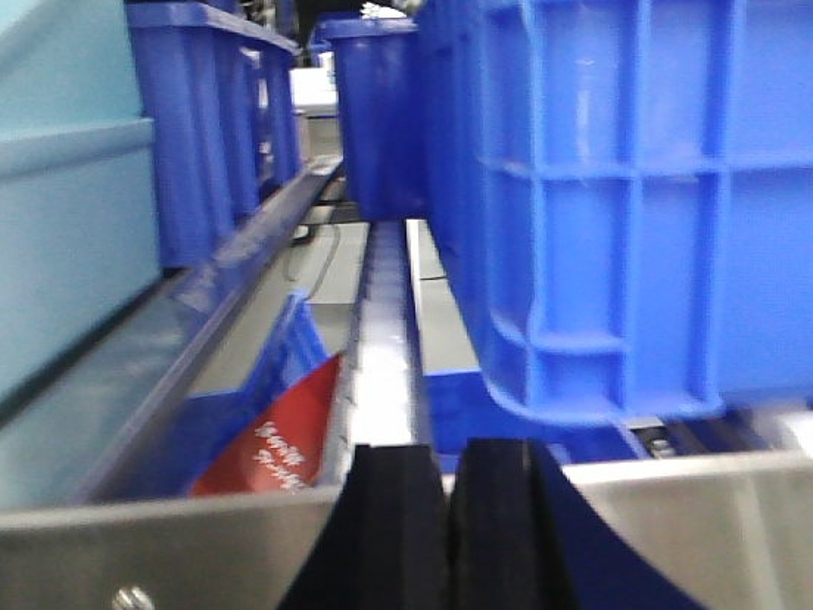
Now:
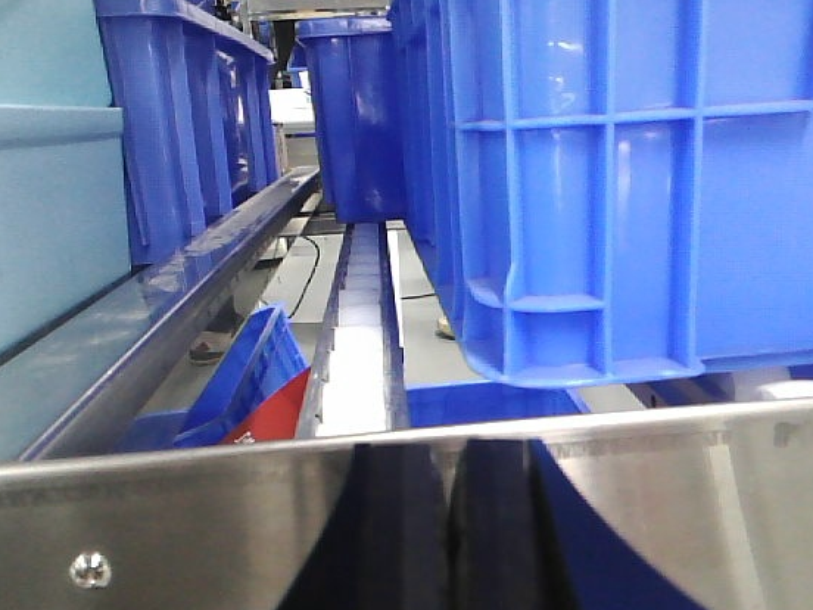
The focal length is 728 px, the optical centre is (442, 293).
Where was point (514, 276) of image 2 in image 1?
[538, 317]
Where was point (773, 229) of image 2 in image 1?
[797, 275]
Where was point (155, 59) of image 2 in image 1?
[185, 68]
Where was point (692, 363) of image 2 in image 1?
[711, 398]
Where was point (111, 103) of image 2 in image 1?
[142, 113]
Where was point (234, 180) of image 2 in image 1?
[260, 174]
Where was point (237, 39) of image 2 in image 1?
[263, 37]
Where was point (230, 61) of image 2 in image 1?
[255, 54]
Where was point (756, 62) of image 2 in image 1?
[784, 115]
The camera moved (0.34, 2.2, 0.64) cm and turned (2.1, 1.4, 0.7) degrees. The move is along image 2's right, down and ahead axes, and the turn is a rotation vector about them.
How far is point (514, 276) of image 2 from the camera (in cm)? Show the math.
Match in image 1: (538, 317)
Lens distortion: small
With the camera's turn undone = (538, 317) rotated by (-2.1, -1.4, -0.7) degrees = (521, 343)
Parallax in y = 343 - 276 = 67 px
Pixels from centre = 343 - 293 = 50 px
Depth = (focal length * move down - pixels from centre * move ahead) / parallax = (728 * 2.2 - 50 * 0.64) / 67 = (1601.6 - 32) / 67 = 1569.6 / 67 = 23.4 cm
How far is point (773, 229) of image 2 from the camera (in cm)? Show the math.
Match in image 1: (797, 275)
Lens distortion: small
With the camera's turn undone = (797, 275) rotated by (-2.1, -1.4, -0.7) degrees = (775, 298)
Parallax in y = 298 - 229 = 69 px
Pixels from centre = 298 - 293 = 5 px
Depth = (focal length * move down - pixels from centre * move ahead) / parallax = (728 * 2.2 - 5 * 0.64) / 69 = (1601.6 - 3.2) / 69 = 1598.4 / 69 = 23.2 cm
